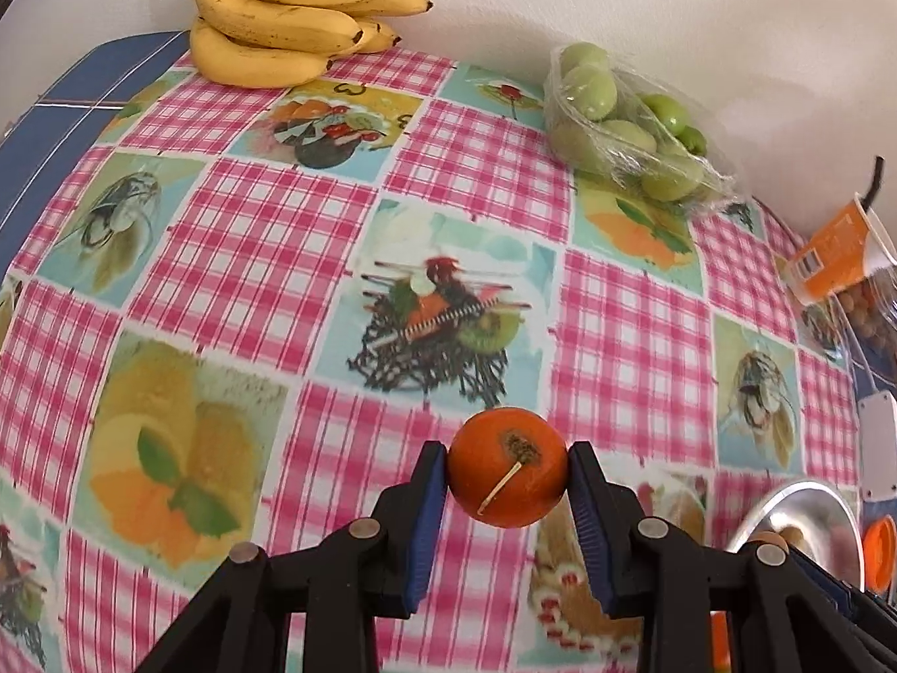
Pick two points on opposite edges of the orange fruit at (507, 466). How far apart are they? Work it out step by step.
True size ≈ 3.6 cm
Endpoints: (507, 407), (507, 527)
Apparent size = 527 − 407 = 120 px
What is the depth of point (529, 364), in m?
0.217
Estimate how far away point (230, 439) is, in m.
0.155
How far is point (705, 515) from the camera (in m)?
0.214
